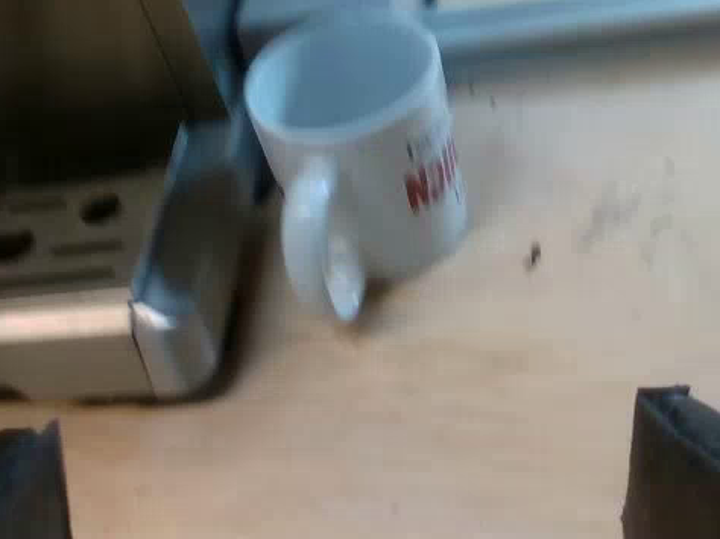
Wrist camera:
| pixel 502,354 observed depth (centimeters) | 37.5 |
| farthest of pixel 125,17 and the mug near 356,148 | pixel 125,17 |
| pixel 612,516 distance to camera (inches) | 12.7 |
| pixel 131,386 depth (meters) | 0.381 |
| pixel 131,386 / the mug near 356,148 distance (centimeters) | 13.8 |
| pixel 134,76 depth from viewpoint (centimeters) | 42.0 |
